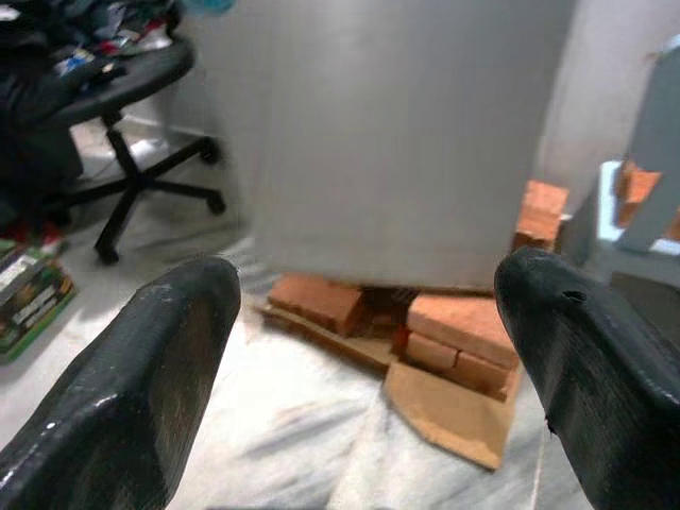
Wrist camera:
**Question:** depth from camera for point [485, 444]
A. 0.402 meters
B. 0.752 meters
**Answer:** B

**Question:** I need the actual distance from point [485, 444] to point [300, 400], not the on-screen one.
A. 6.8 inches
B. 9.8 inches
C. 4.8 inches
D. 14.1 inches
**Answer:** D

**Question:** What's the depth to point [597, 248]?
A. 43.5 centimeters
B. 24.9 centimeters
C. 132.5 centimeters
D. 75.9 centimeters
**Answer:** D

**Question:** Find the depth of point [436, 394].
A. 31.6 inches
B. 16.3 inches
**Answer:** A

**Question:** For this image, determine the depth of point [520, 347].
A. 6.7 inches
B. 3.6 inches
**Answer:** B

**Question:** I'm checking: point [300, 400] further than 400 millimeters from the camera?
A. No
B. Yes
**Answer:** B

